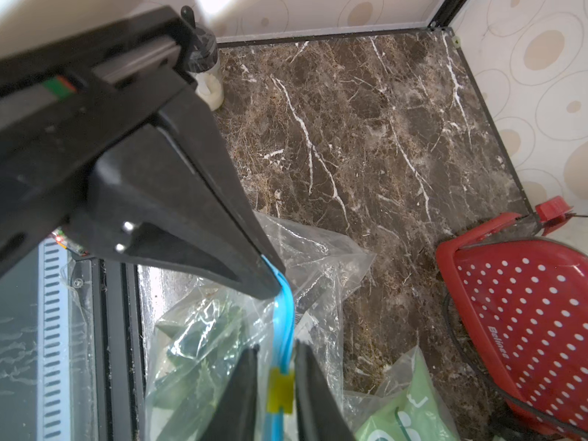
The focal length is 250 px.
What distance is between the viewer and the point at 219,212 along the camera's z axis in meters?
0.084

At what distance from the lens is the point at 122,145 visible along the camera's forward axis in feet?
0.199

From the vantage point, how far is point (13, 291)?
312 millimetres

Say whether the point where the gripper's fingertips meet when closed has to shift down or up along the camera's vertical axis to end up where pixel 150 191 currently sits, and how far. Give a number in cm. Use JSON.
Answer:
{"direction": "up", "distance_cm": 5.8}

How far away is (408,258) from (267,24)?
53.5cm

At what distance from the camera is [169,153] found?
71mm

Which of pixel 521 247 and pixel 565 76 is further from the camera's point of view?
pixel 565 76

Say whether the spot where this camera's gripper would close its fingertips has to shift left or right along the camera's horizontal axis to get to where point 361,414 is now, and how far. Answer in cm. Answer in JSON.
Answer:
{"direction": "right", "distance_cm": 10.1}

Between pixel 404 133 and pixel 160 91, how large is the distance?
513mm

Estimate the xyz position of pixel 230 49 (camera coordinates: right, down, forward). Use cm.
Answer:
(-12.7, -31.5, 47.5)

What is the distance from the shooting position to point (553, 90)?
481 millimetres

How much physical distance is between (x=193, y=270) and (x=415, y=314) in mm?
411

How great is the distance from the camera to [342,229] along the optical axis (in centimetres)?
42.9

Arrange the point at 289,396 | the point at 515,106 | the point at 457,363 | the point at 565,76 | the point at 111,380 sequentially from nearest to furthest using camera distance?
the point at 289,396 → the point at 111,380 → the point at 457,363 → the point at 565,76 → the point at 515,106

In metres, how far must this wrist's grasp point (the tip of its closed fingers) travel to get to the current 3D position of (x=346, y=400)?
0.339

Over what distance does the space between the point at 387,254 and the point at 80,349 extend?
47.5cm

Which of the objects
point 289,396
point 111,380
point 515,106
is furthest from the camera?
point 515,106

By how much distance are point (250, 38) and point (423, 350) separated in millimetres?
661

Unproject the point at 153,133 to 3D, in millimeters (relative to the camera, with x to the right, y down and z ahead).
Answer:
(-41, -23, 68)

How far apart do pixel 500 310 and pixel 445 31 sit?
0.603m

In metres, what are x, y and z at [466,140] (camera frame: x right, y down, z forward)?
(0.345, -0.151, 0.525)

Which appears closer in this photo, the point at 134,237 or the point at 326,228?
the point at 134,237

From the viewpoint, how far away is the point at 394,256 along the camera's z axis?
435mm

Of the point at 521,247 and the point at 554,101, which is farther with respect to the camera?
the point at 554,101

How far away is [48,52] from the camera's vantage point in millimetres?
61

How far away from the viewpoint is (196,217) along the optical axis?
2.98 inches

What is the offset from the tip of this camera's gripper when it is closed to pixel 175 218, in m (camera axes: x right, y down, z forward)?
(-0.029, -0.051, -0.024)
